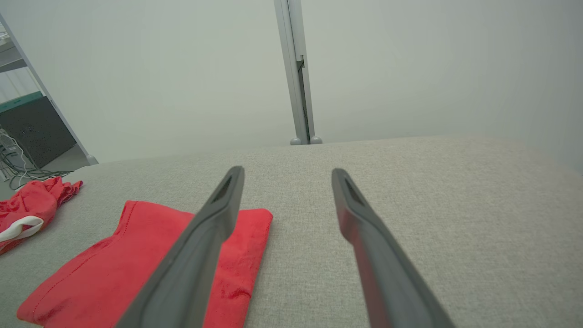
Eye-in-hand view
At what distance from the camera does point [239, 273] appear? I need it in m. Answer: It's 0.201 m away.
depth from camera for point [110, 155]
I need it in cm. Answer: I'd estimate 96.6 cm.
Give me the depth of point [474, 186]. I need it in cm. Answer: Roughly 28.0 cm from the viewpoint.
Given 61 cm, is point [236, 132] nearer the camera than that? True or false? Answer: false
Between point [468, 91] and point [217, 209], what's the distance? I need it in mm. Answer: About 745 mm.
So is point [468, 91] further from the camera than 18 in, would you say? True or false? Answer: true
